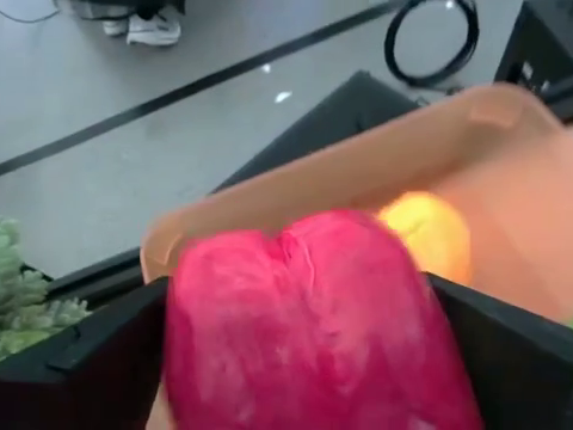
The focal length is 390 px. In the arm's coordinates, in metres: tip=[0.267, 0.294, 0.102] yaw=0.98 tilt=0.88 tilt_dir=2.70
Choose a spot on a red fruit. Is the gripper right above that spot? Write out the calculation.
Red fruit: at (320, 323)
Spot straight below the gripper: (293, 286)
Error right in the picture ~ 0.007 m
Error up in the picture ~ -0.017 m
Picture right, in the arm's axes = (cos(yaw), sin(yaw)) = (cos(0.98), sin(0.98)) = (0.557, 0.830)
Picture up, in the arm's axes = (-sin(yaw), cos(yaw)) = (-0.830, 0.557)
Move = error right * picture right + error up * picture up = 0.007 * (0.557, 0.830) + (-0.017) * (-0.830, 0.557) = (0.018, -0.004) m
Goal = tip + move = (0.267, 0.294) + (0.018, -0.004) = (0.285, 0.290) m
Length of the move = sqrt(0.018**2 + (-0.004)**2) = 0.018 m
Lined up (within 0.02 m)? 0.018 < 0.02, so yes
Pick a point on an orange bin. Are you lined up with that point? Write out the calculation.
Orange bin: at (541, 167)
Spot straight below the gripper: (293, 286)
Error right in the picture ~ 0.108 m
Error up in the picture ~ 0.067 m
Picture right, in the arm's axes = (cos(yaw), sin(yaw)) = (cos(0.98), sin(0.98)) = (0.557, 0.830)
Picture up, in the arm's axes = (-sin(yaw), cos(yaw)) = (-0.830, 0.557)
Move = error right * picture right + error up * picture up = 0.108 * (0.557, 0.830) + 0.067 * (-0.830, 0.557) = (0.005, 0.127) m
Goal = tip + move = (0.267, 0.294) + (0.005, 0.127) = (0.272, 0.421) m
Length of the move = sqrt(0.005**2 + 0.127**2) = 0.127 m
Lined up (within 0.02 m)? 0.127 >= 0.02, so no
